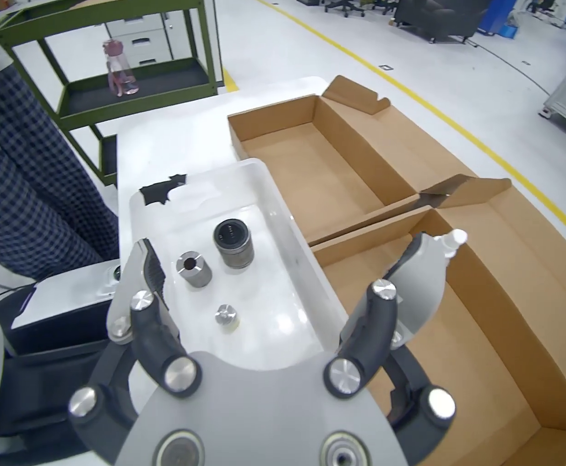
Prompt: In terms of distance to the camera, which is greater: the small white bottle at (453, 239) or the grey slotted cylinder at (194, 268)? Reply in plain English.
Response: Comparing the small white bottle at (453, 239) with the grey slotted cylinder at (194, 268), the object at greater depth is the grey slotted cylinder.

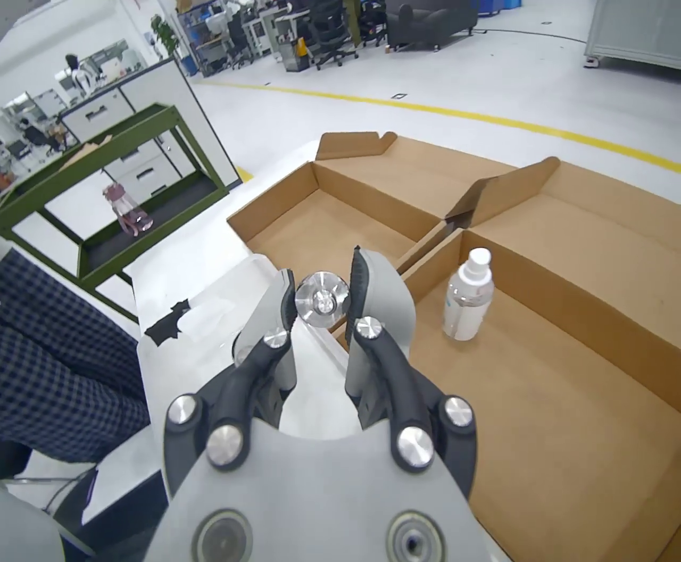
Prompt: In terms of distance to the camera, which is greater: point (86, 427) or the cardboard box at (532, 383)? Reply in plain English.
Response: Comparing point (86, 427) with the cardboard box at (532, 383), the object at greater depth is point (86, 427).

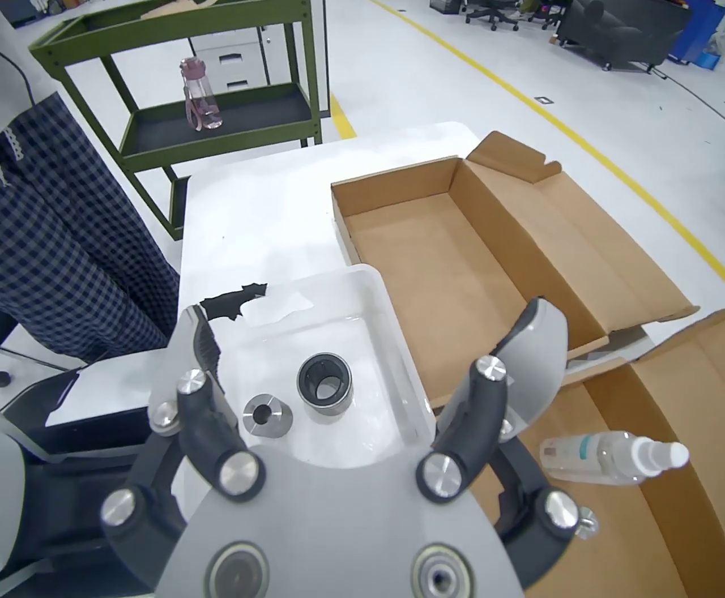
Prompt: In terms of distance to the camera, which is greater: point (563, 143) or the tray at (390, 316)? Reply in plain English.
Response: Comparing point (563, 143) with the tray at (390, 316), the object at greater depth is point (563, 143).

